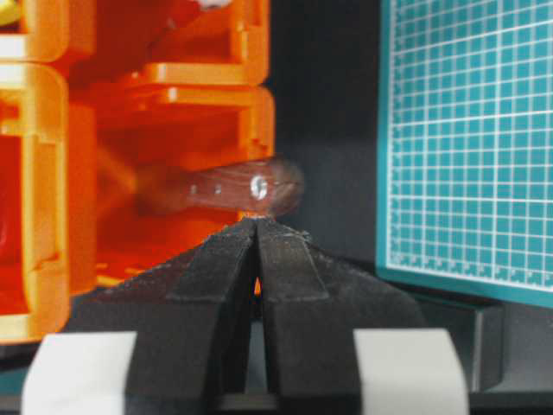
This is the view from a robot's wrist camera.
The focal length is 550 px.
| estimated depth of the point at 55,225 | 22.0 cm |
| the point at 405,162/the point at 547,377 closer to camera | the point at 547,377 |
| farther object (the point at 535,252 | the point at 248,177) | the point at 535,252 |
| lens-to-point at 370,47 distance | 40.8 cm |
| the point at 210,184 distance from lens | 29.4 cm |
